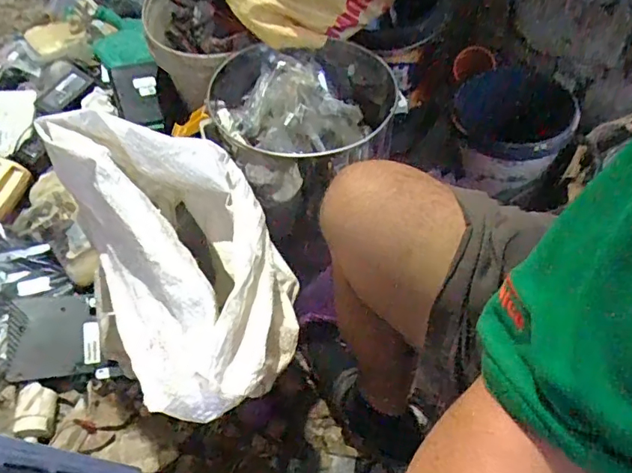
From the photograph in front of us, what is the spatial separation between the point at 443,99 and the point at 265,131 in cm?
41.7

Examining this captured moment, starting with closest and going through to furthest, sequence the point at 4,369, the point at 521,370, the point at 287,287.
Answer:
1. the point at 521,370
2. the point at 287,287
3. the point at 4,369

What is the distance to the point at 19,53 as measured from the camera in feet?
3.737

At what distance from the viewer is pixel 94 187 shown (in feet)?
1.895

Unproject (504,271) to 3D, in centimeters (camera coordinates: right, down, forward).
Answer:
(16.8, 3.1, 45.2)

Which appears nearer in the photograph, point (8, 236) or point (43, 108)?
point (8, 236)

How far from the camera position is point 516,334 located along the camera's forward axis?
0.272 metres

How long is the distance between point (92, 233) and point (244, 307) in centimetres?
25.8

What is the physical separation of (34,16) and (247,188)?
1.327 meters

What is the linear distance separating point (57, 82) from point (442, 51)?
0.816 metres

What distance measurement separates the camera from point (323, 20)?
2.663 feet

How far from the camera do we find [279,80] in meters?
0.801

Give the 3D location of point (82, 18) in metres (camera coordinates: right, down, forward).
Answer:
(-0.537, -0.502, 1.165)

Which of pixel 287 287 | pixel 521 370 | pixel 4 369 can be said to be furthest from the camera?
pixel 4 369

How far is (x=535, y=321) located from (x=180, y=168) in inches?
19.24

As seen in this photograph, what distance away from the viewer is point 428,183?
501 millimetres

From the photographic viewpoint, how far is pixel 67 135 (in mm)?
603

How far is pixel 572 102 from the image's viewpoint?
1.106 metres

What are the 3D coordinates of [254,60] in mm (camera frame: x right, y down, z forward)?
(-103, -298, 856)

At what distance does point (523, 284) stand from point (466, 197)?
9.30 inches

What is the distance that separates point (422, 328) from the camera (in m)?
0.518

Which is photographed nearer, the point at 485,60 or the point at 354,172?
the point at 354,172

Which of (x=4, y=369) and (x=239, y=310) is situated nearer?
(x=239, y=310)
